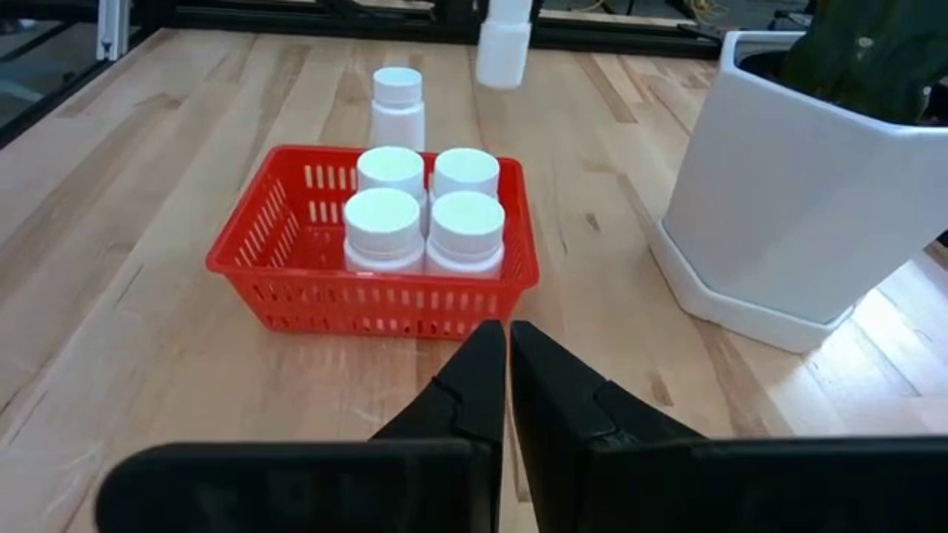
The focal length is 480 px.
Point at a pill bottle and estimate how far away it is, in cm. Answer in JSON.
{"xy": [382, 245], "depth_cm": 22.4}
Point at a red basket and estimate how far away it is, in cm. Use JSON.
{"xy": [274, 253], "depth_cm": 27.7}
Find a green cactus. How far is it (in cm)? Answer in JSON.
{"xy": [867, 61], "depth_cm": 20.9}
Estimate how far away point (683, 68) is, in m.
0.609
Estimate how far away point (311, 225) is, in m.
0.317
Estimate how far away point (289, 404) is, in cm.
23.1
